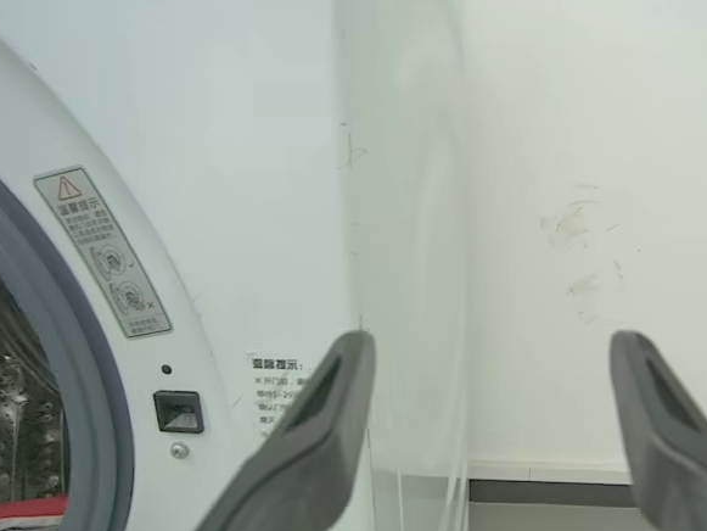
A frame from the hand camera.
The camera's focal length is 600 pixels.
Prompt: How far into the scene is the point at (273, 90), counting from the camera in centimetres? Digits only.
Response: 24.3

Prompt: How far into the scene is the point at (160, 417), counting from the camera in centimetres? Digits only.
Response: 31.7

Prompt: How far into the scene is the point at (316, 515), counting from the camera in centimetres? Digits only.
Response: 8.2

Prompt: How far into the scene is the point at (164, 127), counting from the camera in centimetres? Digits only.
Response: 25.9

Prompt: How far into the scene is the point at (97, 132), counting from the camera in centimetres? Digits only.
Response: 26.7

Prompt: How far into the scene is the point at (574, 385), counting from the camera in centimetres? Digits only.
Response: 87.8

